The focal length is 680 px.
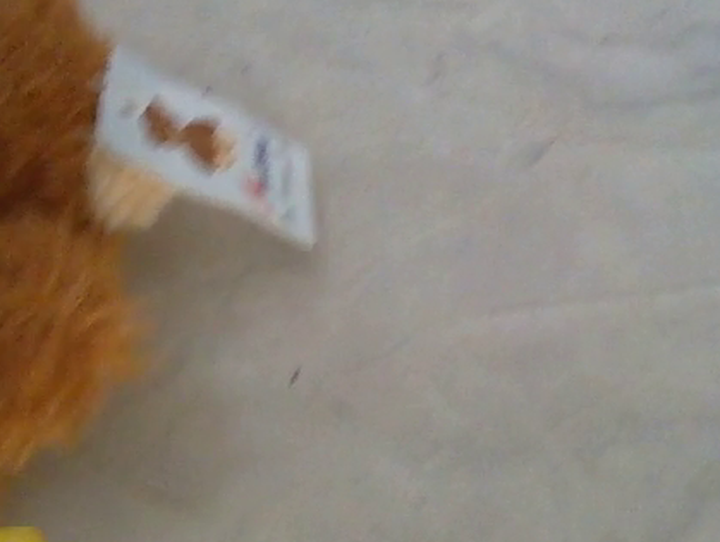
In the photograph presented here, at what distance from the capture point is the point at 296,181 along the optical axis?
0.172m

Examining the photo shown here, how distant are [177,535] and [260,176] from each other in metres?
0.082

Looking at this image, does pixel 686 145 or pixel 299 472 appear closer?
pixel 299 472

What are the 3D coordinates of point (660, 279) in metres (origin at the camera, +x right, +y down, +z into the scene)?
(0.073, 0.002, 0.161)

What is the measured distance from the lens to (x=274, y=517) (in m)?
0.141

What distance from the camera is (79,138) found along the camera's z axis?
0.451ft

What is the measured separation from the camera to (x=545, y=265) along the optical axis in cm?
16.7

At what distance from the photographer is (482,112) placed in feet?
0.643

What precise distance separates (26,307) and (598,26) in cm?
18.0

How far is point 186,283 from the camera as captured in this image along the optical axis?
0.175 meters

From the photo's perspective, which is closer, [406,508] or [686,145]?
[406,508]

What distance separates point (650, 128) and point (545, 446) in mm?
98

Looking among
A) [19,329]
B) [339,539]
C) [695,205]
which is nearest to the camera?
[19,329]

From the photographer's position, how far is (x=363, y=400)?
15.3cm

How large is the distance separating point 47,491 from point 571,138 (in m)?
0.159

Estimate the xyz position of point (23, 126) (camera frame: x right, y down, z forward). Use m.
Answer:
(-0.064, -0.027, 0.131)

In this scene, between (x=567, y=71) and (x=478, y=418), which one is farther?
(x=567, y=71)

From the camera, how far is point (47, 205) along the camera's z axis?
13.1cm

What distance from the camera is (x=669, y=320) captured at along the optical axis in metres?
0.155

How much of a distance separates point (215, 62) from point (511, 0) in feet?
0.318

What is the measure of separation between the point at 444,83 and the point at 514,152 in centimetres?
3.3

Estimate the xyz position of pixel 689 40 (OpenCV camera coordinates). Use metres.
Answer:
(0.099, -0.069, 0.203)

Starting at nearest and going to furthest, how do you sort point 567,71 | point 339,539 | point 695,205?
1. point 339,539
2. point 695,205
3. point 567,71
